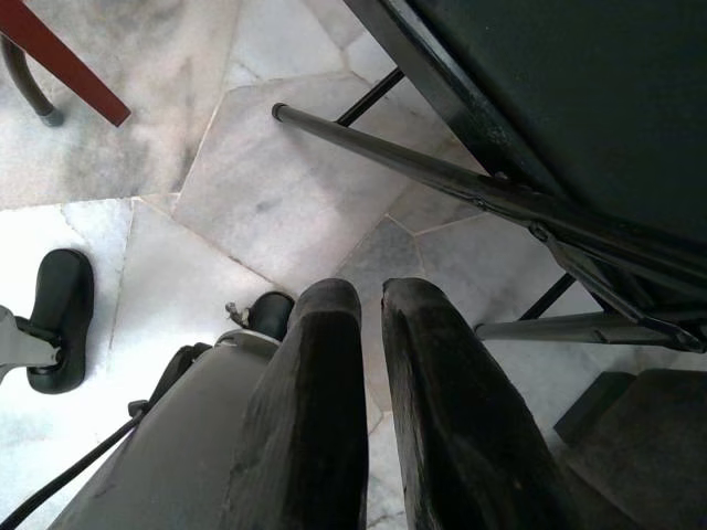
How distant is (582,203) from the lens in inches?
9.67

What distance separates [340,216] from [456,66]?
0.412 meters

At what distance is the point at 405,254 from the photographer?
0.664m

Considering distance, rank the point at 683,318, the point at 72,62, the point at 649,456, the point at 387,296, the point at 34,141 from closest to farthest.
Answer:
the point at 387,296 → the point at 683,318 → the point at 72,62 → the point at 649,456 → the point at 34,141

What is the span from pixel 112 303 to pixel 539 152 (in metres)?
0.592

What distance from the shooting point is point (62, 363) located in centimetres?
58.5

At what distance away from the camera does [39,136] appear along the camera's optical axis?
0.608 metres

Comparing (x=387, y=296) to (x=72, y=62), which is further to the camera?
(x=72, y=62)

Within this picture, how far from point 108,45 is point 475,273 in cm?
61.5

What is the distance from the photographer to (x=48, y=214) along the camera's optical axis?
0.613 meters

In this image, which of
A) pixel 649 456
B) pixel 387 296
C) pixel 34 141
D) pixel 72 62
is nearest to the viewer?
pixel 387 296

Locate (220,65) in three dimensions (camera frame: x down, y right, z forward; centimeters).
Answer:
(-27.7, -18.9, 62.9)

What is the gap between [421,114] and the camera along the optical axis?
65.9 centimetres

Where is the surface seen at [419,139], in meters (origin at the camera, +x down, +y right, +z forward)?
(-0.180, 0.097, 0.660)

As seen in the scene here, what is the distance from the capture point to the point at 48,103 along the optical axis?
0.575m

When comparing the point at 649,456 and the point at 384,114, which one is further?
the point at 384,114

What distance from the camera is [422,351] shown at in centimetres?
6.9

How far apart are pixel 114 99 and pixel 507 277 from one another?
1.834ft

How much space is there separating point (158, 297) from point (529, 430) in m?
0.644

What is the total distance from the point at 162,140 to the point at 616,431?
28.64 inches

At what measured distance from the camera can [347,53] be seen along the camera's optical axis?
645 mm

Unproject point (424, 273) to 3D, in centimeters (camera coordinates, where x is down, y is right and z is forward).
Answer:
(1.8, 10.6, 66.8)

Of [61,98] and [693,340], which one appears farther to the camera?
[61,98]
